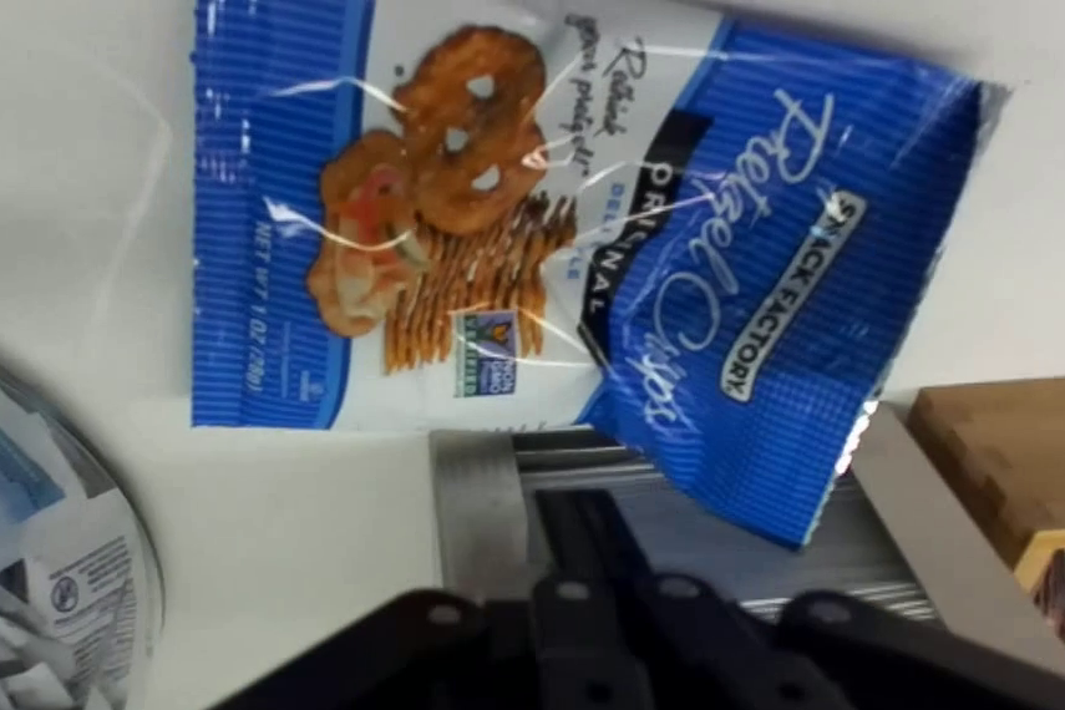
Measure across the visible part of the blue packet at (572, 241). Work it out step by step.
Real span ≈ 16.1 cm
Edge pixels: (196, 165), (915, 311)
Span in the image = √((915 - 196)² + (311 - 165)²) = 734 px
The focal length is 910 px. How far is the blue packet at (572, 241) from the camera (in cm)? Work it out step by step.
Distance from the camera = focal length · real span / span in the image = 910 · 16.1 / 734 = 20.0 cm
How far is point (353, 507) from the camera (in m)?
0.289
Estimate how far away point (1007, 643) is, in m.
0.206
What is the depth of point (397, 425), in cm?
24.7
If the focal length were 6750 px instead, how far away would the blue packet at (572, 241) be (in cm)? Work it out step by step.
Distance from the camera = focal length · real span / span in the image = 6750 · 16.1 / 734 = 148.1 cm
